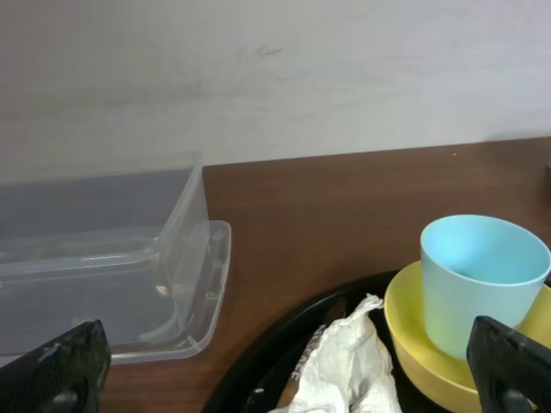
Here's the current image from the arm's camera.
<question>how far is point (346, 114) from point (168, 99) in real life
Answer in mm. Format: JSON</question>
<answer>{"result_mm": 281}</answer>
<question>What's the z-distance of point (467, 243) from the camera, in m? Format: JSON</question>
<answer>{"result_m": 0.259}</answer>
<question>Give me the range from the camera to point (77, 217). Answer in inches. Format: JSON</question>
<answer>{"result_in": 17.1}</answer>
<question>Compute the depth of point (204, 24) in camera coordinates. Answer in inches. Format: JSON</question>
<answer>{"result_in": 21.1}</answer>
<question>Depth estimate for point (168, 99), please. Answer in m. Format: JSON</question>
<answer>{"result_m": 0.592}</answer>
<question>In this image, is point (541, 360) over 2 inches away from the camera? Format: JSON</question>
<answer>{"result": true}</answer>
